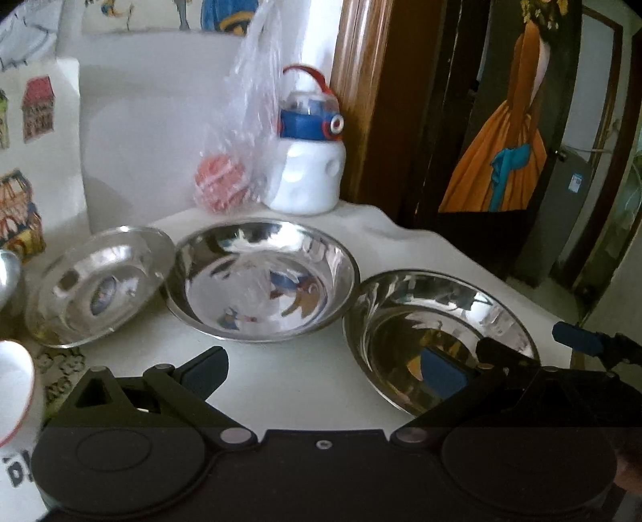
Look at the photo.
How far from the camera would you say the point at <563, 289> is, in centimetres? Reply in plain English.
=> The z-distance from the camera to the point at <563, 289> is 165.3 centimetres.
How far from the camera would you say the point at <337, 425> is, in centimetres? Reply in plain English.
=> The z-distance from the camera to the point at <337, 425> is 17.7 centimetres.
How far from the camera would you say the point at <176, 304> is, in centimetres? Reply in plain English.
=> The z-distance from the camera to the point at <176, 304> is 19.4 centimetres.
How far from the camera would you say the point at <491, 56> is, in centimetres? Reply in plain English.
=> The z-distance from the camera to the point at <491, 56> is 47.5 centimetres.
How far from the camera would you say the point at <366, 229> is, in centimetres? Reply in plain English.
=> The z-distance from the camera to the point at <366, 229> is 37.8 centimetres.
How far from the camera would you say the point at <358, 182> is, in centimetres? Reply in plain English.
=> The z-distance from the camera to the point at <358, 182> is 45.0 centimetres.
